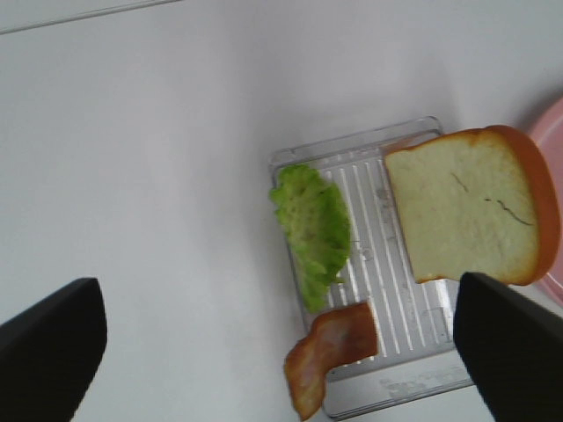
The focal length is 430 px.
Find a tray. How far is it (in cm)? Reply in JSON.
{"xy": [417, 364], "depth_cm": 36.2}
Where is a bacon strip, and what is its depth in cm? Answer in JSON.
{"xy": [340, 338], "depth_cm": 35.3}
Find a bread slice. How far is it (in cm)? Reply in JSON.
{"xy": [473, 191], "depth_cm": 27.3}
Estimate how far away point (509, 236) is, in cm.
25.3
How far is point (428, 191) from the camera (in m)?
0.316
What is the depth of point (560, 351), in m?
0.082
